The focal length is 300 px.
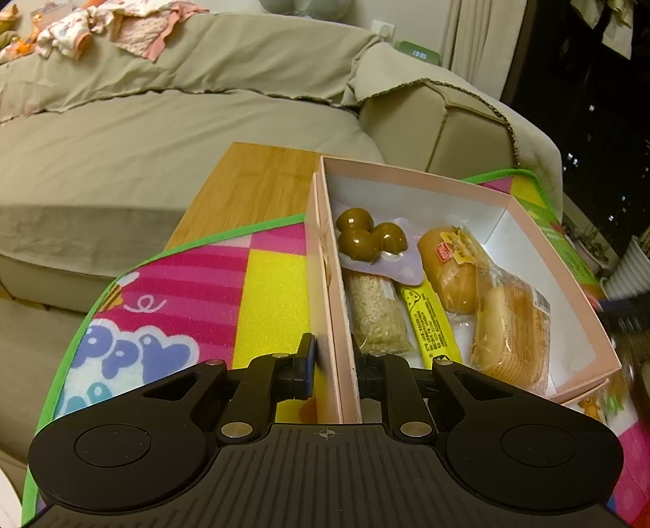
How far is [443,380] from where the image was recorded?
0.08 m

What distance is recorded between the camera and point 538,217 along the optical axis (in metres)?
0.41

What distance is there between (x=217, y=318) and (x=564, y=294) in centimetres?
24.7

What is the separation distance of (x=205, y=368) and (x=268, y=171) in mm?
295

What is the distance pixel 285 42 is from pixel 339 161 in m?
0.79

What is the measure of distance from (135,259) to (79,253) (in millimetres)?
138

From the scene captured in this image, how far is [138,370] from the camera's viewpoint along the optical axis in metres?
0.14

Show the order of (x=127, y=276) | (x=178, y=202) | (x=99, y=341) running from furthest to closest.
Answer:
(x=178, y=202) → (x=127, y=276) → (x=99, y=341)

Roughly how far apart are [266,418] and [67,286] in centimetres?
71.6

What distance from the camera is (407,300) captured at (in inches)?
7.50

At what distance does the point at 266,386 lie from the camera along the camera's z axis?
0.257 ft

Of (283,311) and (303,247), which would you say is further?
(303,247)

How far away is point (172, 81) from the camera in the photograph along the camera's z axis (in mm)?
743

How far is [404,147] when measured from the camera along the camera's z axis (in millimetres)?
491

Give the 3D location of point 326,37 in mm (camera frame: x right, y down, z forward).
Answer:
(1, -694, 730)

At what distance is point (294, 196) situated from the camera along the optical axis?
31.0cm

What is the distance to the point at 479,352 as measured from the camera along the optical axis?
152 millimetres

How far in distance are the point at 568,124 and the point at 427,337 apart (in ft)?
7.76

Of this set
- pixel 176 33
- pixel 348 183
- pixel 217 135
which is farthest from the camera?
pixel 176 33

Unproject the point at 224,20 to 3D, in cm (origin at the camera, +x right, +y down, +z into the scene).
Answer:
(-30.8, -74.5, 65.5)

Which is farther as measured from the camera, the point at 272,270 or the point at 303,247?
the point at 303,247

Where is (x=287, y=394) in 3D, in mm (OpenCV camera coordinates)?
(-13, 42, 93)

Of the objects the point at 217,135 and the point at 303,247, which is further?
the point at 217,135
